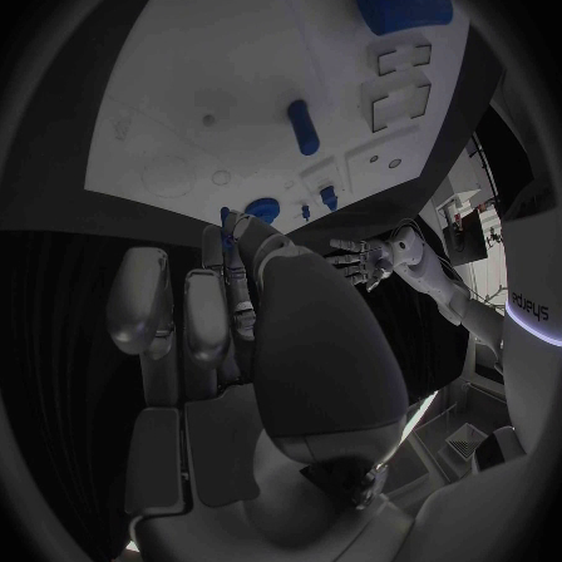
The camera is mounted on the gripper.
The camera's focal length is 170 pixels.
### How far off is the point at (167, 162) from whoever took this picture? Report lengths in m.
0.131 m.

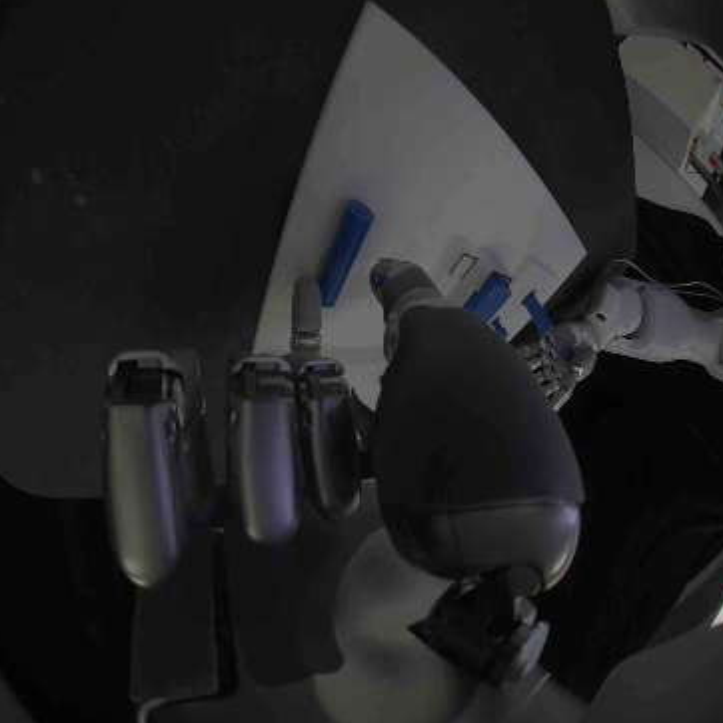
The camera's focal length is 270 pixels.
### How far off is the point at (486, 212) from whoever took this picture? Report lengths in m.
0.158 m.

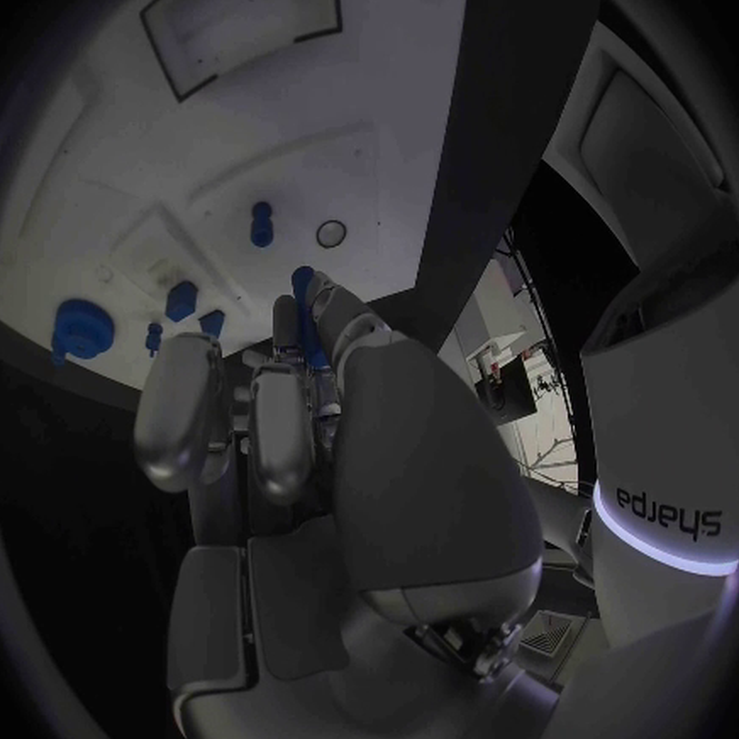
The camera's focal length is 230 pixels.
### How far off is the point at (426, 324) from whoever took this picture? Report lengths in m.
0.348 m.

